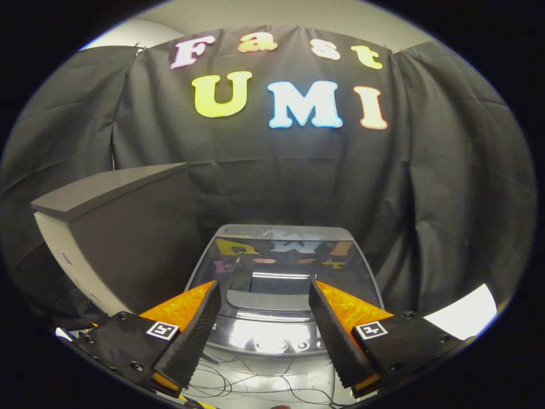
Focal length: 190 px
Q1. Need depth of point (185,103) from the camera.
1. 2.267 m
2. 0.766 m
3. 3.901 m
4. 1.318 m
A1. 2. 0.766 m

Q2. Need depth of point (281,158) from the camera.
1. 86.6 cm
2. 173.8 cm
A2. 1. 86.6 cm

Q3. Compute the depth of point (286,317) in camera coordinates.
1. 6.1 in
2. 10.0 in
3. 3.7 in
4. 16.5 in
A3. 2. 10.0 in

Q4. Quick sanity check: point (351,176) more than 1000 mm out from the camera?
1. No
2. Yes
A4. 1. No

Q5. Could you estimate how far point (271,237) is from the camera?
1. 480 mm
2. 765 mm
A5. 1. 480 mm

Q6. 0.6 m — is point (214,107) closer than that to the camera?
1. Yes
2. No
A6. 2. No

